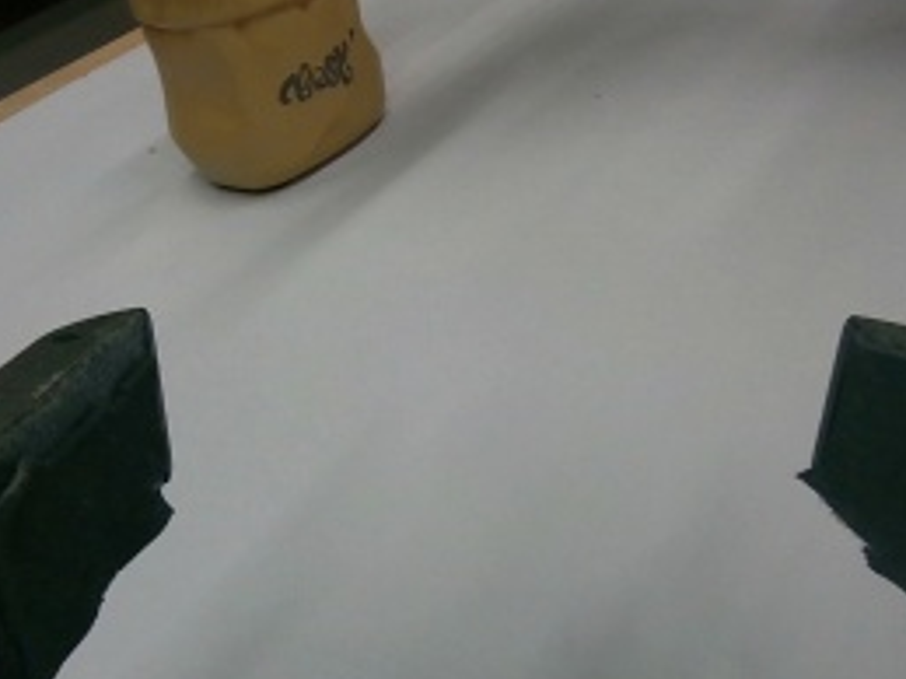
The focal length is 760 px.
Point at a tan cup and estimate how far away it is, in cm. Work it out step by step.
Pixel: (260, 40)
Opposite edges: (163, 85), (363, 21)
Size in the image = √((363 - 163)² + (85 - 21)²) = 210 px
True size ≈ 7.5 cm
Depth = focal length × true size / size in the image = 760 × 7.5 / 210 = 27.1 cm
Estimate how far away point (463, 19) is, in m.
0.369
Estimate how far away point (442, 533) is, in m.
0.163
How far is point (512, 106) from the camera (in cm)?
29.6
